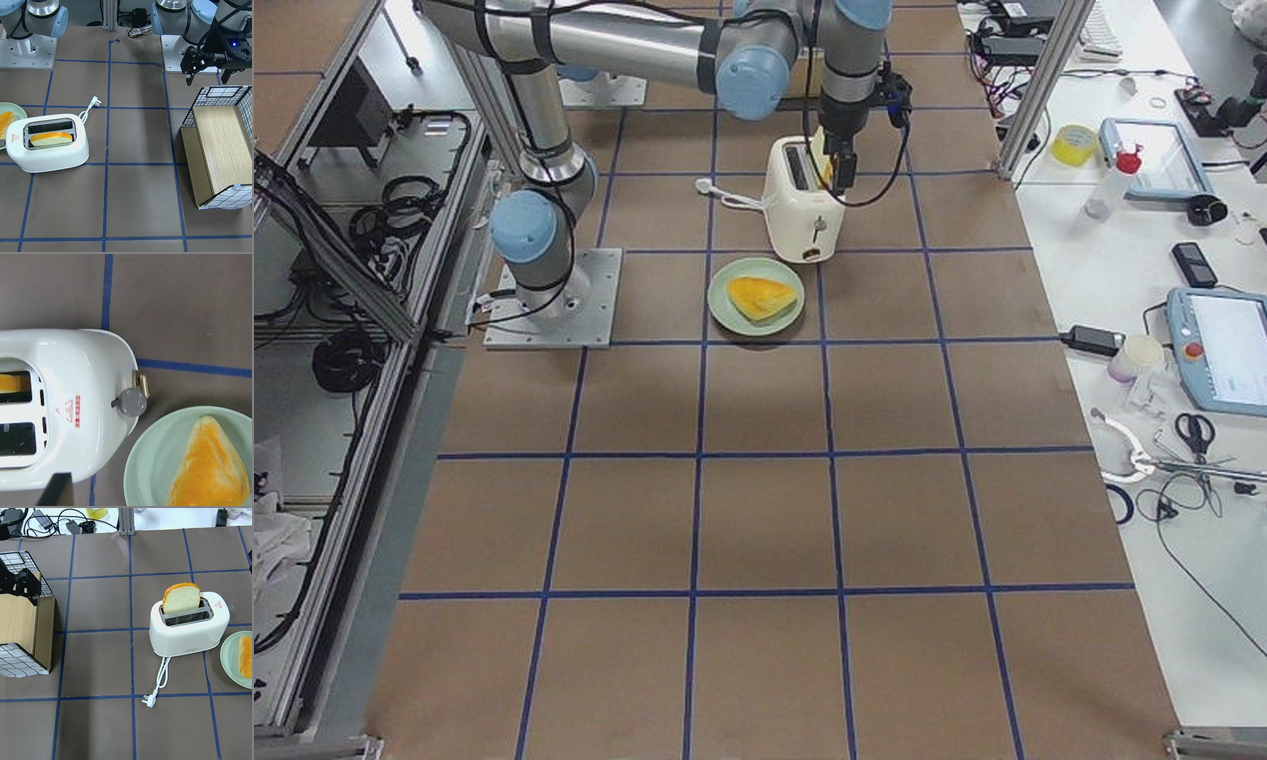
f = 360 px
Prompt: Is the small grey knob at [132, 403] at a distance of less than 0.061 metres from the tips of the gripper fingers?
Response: no

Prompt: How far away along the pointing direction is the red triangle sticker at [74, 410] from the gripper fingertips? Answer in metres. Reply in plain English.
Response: Projected onto the approach axis, the distance from the fingertips to the red triangle sticker at [74, 410] comes to 0.119 metres.

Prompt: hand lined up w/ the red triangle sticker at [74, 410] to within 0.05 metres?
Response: no

